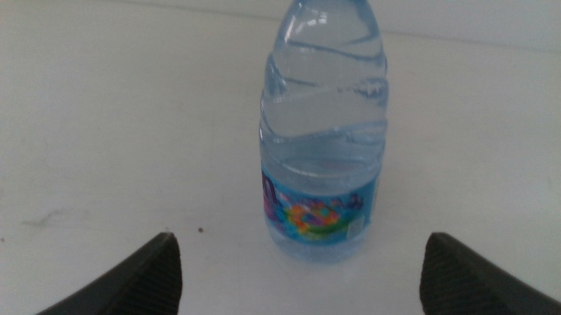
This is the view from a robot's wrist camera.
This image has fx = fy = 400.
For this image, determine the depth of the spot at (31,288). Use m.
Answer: Roughly 0.221 meters from the viewpoint.
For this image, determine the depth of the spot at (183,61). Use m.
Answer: Roughly 0.439 meters from the viewpoint.
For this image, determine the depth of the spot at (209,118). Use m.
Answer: Roughly 0.352 meters from the viewpoint.
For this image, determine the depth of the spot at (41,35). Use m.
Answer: Roughly 0.495 meters from the viewpoint.
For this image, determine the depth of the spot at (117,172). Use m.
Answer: Roughly 0.296 meters from the viewpoint.
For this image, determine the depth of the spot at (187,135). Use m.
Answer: Roughly 0.331 meters from the viewpoint.
